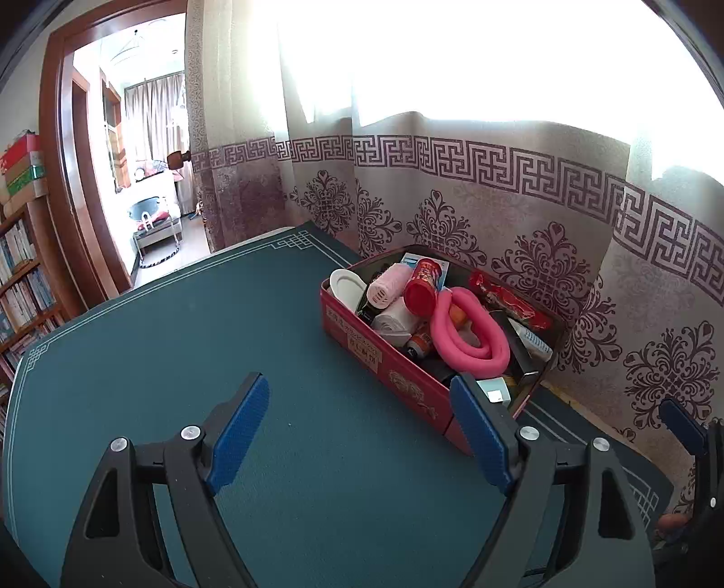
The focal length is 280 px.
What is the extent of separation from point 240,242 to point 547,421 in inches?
25.08

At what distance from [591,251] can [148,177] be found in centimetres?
485.8

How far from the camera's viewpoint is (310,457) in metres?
0.209

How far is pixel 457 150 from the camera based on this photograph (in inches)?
10.46

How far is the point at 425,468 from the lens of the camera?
0.197 meters

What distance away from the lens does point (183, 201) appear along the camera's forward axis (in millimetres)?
3565

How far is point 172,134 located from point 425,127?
16.037 ft

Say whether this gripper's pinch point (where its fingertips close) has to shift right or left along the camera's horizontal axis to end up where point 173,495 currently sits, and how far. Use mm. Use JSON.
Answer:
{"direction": "left", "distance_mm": 44}

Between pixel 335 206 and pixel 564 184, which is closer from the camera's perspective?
pixel 564 184

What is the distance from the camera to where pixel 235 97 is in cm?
41.9

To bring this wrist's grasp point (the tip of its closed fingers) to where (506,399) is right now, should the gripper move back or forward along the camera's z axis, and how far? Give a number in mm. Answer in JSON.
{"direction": "forward", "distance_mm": 40}

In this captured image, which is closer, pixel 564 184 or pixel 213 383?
pixel 564 184

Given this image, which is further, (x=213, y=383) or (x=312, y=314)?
(x=312, y=314)

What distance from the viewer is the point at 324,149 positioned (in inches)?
18.40

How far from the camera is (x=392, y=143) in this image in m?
0.346

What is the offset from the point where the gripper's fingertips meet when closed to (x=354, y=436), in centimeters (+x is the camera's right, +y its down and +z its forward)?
(-0.3, 8.4, 9.5)

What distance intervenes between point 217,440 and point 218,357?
10.57 inches

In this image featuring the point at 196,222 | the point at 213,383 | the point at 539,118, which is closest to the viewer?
the point at 539,118

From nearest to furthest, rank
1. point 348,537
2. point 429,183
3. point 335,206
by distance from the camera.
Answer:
point 348,537, point 429,183, point 335,206

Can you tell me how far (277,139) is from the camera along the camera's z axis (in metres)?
0.544

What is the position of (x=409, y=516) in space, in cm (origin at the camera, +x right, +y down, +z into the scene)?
(3.9, 16.3, 16.3)

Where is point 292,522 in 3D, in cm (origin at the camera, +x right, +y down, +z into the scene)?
(-5.1, 16.9, 16.0)

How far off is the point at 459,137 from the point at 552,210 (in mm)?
127

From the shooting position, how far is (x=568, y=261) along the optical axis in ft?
0.766

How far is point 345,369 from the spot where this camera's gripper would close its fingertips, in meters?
0.163

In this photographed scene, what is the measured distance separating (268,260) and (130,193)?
3.902m

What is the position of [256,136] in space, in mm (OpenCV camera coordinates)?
(-225, -367, 509)
